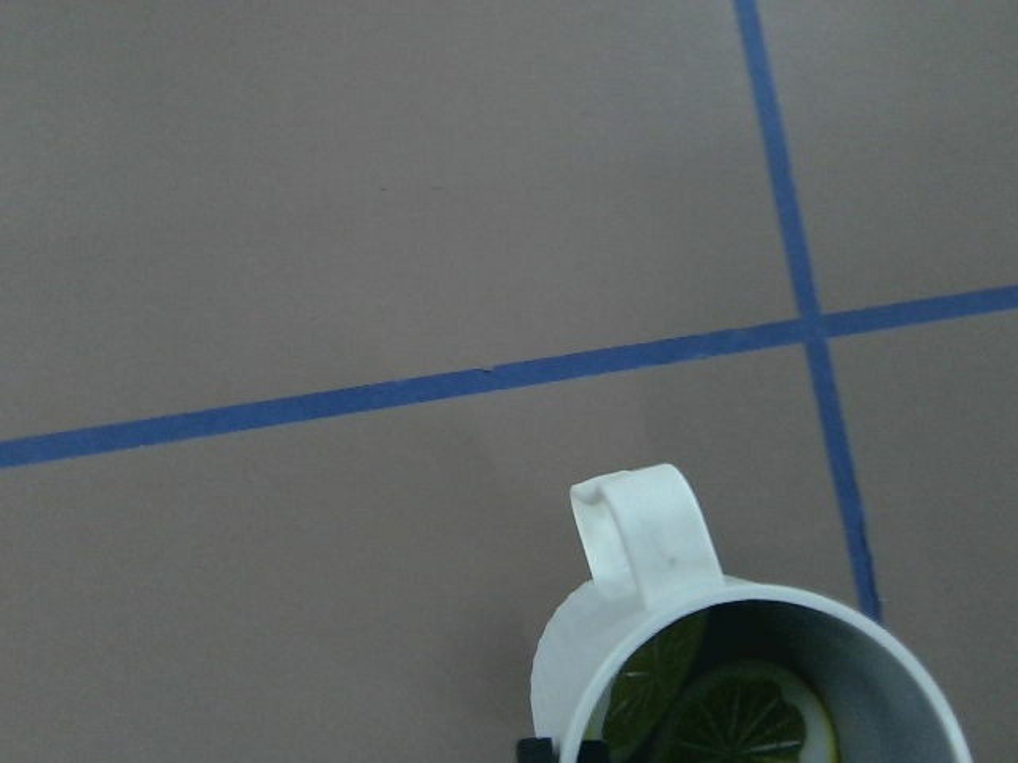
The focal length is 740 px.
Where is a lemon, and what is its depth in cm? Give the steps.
Position in the image: (748, 711)
Opposite edges: (670, 711), (826, 711)
Apparent span = 826 − 670 = 156 px
True span ≈ 4.9 cm
Distance = focal length × true span / apparent span = 740 × 4.9 / 156 = 23.2 cm
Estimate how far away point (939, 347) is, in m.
0.35
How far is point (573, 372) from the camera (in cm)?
32.6
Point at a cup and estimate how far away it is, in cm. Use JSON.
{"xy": [656, 571], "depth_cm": 19.7}
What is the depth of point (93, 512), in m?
0.29
